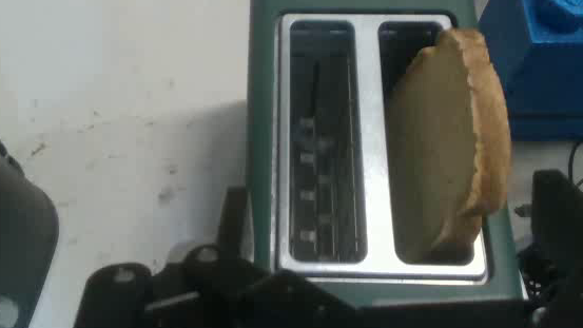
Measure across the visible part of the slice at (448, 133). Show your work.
Actual size ≈ 10.8 cm
Edge pixels: (445, 31), (454, 263)
Size in pixels = √((454 - 445)² + (263 - 31)²) = 232 px
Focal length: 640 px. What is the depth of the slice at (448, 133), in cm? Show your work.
Depth = focal length · actual size / size in pixels = 640 · 10.8 / 232 = 29.8 cm
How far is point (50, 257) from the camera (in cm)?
44.1
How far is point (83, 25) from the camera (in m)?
0.54
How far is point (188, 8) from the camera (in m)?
0.55
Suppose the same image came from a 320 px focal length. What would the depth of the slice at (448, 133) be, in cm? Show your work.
Depth = focal length · actual size / size in pixels = 320 · 10.8 / 232 = 14.9 cm
